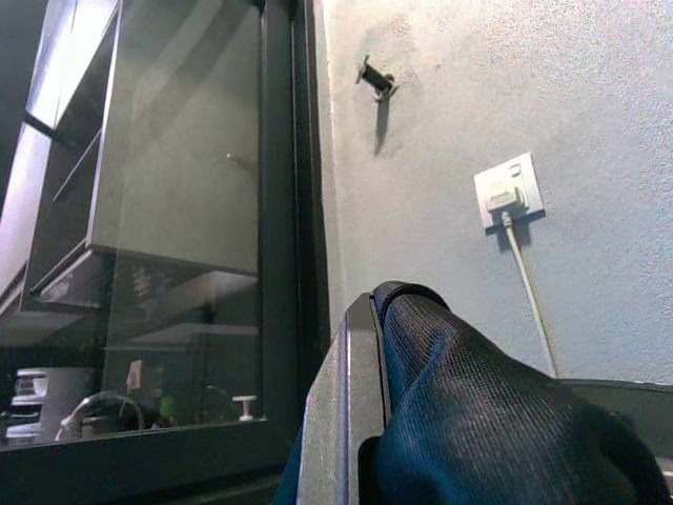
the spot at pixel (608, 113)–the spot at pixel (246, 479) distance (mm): 636
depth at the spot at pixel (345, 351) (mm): 79
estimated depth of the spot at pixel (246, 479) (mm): 580
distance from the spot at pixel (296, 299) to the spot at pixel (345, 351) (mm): 669
